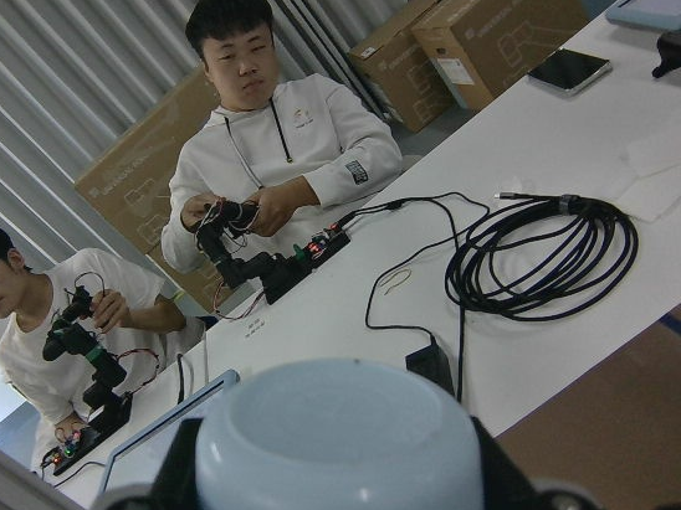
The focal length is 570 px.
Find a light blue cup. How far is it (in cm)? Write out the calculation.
Position in the image: (317, 446)
Endpoints: (196, 446), (477, 446)
Size in pixels = 477 - 196 = 281 px
True size ≈ 5.9 cm
Distance = focal length × true size / size in pixels = 570 × 5.9 / 281 = 12.0 cm
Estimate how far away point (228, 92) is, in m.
1.353
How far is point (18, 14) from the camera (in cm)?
279.1
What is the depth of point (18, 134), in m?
2.993
